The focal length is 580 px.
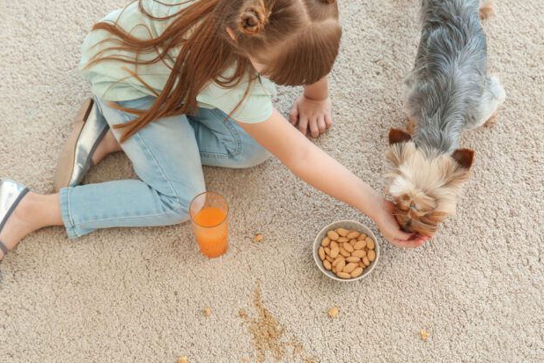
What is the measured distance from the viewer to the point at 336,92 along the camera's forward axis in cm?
165

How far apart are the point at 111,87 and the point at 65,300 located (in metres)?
0.54

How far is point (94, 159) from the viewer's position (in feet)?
5.04

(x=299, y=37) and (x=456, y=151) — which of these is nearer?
(x=299, y=37)

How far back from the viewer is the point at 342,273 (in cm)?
136

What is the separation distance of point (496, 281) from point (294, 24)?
34.8 inches

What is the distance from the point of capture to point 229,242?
149cm

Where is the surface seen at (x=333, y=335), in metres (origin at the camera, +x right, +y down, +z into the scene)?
(0.15, 0.37, 1.39)

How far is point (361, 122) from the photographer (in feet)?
5.30

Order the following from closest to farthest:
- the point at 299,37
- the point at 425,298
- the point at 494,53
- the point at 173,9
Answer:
1. the point at 299,37
2. the point at 173,9
3. the point at 425,298
4. the point at 494,53

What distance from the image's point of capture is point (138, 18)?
123cm

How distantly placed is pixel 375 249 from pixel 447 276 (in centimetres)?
21

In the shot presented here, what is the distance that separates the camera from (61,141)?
5.22 feet

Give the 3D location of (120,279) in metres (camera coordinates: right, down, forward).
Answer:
(-0.38, 0.25, 1.45)

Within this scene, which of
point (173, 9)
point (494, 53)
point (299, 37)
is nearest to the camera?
point (299, 37)

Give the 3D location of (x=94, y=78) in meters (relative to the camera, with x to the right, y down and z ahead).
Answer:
(-0.41, -0.24, 1.32)

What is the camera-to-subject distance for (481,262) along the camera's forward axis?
1.46 meters

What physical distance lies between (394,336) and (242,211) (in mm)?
491

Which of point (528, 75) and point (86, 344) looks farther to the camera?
point (528, 75)

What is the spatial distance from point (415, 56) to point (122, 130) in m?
0.88

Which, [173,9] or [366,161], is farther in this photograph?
[366,161]

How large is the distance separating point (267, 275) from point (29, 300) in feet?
1.94

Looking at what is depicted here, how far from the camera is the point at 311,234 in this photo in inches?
59.0
